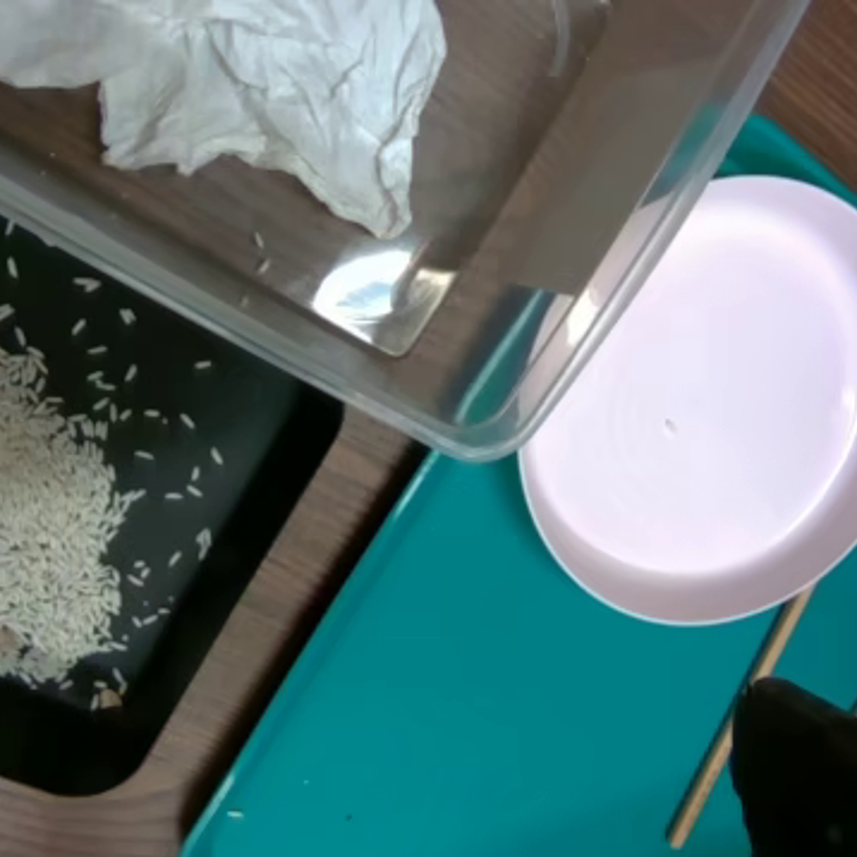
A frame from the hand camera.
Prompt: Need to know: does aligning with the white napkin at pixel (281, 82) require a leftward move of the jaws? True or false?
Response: true

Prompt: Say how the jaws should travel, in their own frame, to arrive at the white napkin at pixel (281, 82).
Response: 2.8 cm left, 6.4 cm up and 21.7 cm forward

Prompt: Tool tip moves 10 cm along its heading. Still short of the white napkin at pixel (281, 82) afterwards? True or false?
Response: true

